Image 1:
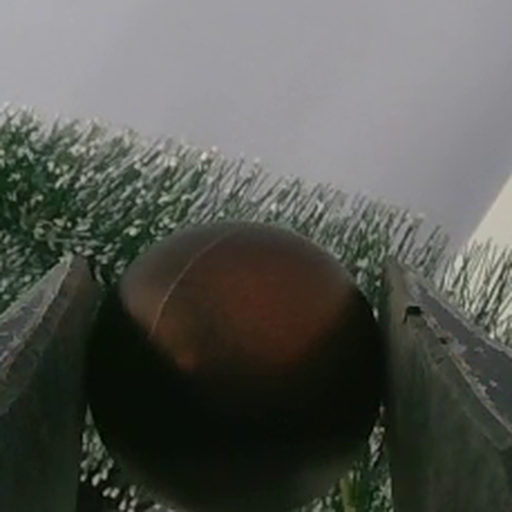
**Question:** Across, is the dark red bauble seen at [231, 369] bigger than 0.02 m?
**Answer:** yes

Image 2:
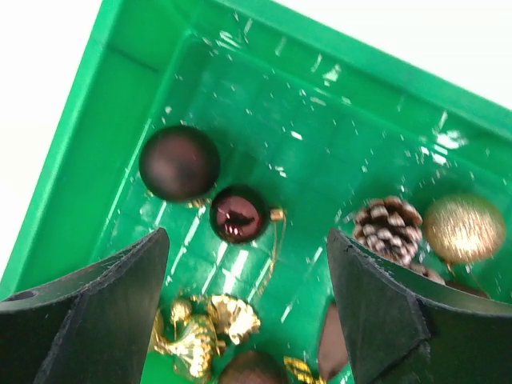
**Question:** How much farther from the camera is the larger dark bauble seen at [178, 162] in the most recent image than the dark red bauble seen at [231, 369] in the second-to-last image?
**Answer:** 0.048 m

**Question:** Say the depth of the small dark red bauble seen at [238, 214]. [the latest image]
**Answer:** 0.177 m

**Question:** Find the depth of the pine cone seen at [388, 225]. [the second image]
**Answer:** 0.168 m

